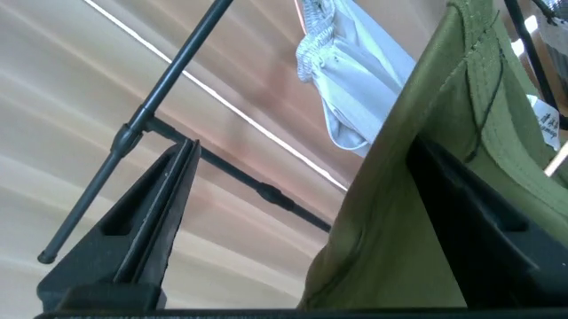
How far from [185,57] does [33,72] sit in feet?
1.312

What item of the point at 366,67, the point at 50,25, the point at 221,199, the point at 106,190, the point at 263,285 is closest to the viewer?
the point at 366,67

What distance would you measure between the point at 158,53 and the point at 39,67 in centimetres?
23.9

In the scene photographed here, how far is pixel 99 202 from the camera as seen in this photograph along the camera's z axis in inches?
29.39

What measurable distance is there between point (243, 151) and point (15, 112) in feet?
1.748

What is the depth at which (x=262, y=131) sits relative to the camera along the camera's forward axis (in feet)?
2.866

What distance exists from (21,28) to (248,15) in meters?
0.481

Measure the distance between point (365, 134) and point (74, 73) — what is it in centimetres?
63.3

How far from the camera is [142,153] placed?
764 millimetres

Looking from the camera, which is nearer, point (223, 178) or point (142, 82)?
point (142, 82)

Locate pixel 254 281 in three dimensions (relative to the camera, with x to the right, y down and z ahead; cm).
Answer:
(-10.1, 46.7, 109.2)

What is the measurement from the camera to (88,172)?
0.708 m

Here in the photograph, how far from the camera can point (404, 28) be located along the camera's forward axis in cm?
96.5

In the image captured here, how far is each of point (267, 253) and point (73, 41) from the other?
0.856m

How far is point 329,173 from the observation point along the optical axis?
103.7 centimetres

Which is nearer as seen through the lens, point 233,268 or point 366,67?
point 366,67

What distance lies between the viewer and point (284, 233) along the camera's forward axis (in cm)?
107.6

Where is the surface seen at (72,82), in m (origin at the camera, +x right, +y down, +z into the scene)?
(-0.462, -0.168, 0.637)

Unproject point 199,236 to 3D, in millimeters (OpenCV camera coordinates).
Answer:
(-260, 248, 919)

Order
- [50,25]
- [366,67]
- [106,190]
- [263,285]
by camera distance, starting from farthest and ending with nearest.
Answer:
1. [263,285]
2. [106,190]
3. [50,25]
4. [366,67]

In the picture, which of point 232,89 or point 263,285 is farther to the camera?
point 263,285

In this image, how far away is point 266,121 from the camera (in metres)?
0.871

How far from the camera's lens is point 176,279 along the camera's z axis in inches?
36.59
